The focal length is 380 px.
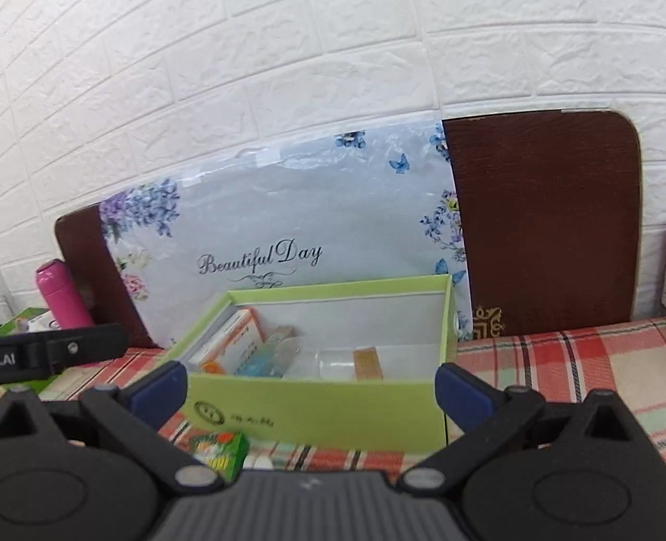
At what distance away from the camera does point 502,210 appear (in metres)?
0.36

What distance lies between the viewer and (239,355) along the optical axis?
0.45m

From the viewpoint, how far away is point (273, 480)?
0.06 metres

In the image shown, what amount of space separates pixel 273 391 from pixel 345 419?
0.209ft

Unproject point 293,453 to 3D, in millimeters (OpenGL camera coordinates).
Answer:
(-35, -171, -332)

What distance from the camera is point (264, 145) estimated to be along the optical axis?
1.375ft

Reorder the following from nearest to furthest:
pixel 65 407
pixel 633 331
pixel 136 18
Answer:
pixel 65 407
pixel 633 331
pixel 136 18

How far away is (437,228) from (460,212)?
1.15 inches

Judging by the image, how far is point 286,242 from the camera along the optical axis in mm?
437

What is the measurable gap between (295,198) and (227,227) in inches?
3.77

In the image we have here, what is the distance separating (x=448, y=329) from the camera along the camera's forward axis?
314mm

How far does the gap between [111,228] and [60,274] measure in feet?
0.47

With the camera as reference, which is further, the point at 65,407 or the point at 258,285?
the point at 258,285

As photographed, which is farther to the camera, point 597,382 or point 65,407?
point 597,382

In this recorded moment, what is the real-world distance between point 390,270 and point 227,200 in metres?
0.20

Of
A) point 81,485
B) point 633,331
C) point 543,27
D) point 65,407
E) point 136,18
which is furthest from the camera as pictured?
point 136,18

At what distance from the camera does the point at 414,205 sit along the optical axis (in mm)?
382

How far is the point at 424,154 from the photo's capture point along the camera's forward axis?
1.174 ft

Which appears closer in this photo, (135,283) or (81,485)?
(81,485)

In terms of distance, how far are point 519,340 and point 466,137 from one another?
8.83 inches

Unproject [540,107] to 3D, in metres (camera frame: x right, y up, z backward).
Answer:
(0.210, 0.162, -0.325)

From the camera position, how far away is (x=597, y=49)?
0.28 meters

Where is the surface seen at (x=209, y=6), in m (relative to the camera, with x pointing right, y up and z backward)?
(-0.137, 0.306, -0.356)
